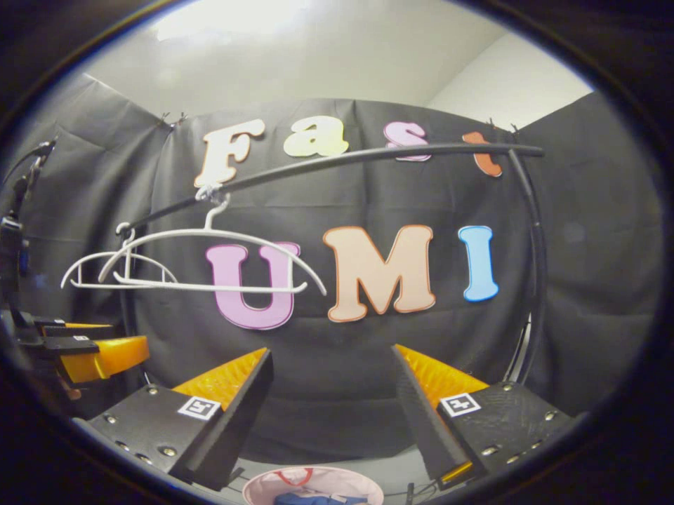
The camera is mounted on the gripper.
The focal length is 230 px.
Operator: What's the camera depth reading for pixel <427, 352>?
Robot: Pixel <427, 352> sits 62.7 centimetres from the camera.
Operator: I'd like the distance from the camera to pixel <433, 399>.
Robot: The range from the camera to pixel <433, 399> is 7.5 centimetres.
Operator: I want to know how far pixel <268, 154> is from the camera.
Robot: By my estimate, pixel <268, 154> is 70.0 centimetres from the camera.
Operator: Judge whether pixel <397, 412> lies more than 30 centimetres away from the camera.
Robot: Yes
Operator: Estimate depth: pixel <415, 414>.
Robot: The camera depth at pixel <415, 414> is 7.6 centimetres.
